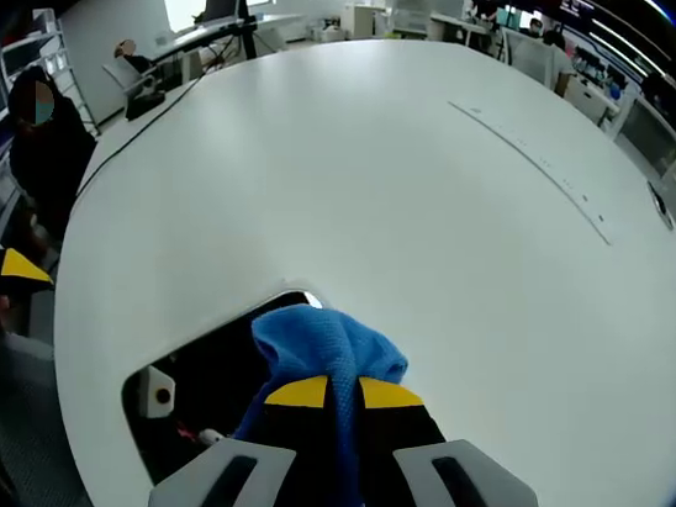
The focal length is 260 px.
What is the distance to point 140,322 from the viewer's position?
0.487ft

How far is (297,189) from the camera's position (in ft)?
0.696

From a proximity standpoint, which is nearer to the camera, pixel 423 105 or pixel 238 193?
pixel 238 193

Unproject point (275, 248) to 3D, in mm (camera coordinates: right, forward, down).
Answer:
(-44, 181, -4)

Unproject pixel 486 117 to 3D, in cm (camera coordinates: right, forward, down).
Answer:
(21.9, 30.0, -20.0)

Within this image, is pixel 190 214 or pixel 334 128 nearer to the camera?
pixel 190 214

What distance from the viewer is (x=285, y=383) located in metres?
0.110

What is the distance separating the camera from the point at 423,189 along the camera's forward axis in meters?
0.211

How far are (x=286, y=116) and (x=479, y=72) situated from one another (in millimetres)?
524

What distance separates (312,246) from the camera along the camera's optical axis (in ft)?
0.594

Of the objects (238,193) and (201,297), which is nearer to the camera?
(201,297)

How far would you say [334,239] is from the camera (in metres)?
0.183

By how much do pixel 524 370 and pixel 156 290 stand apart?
0.886ft

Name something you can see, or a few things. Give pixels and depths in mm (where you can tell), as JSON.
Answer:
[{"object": "dark mirror", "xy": [211, 374]}, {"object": "cloth", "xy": [328, 349], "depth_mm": 116}]

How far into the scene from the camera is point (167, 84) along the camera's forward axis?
1.484 m

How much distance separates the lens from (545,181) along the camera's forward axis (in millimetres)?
228

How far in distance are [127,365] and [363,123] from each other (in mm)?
323

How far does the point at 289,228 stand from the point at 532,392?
21.0 centimetres
